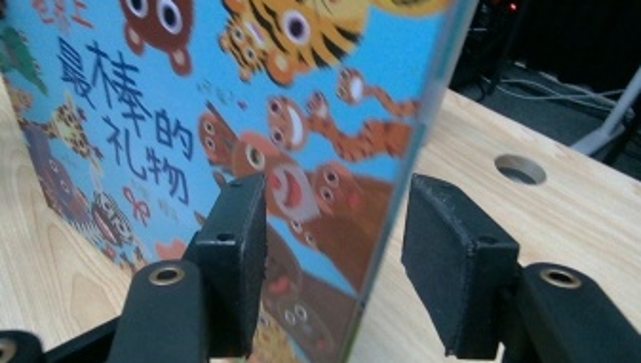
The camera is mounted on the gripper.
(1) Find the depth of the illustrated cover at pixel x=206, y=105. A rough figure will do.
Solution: 15 cm or so.
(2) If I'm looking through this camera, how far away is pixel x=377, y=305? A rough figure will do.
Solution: Estimated at 28 cm.
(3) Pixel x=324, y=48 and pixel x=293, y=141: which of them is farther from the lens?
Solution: Pixel x=293, y=141 is further away.
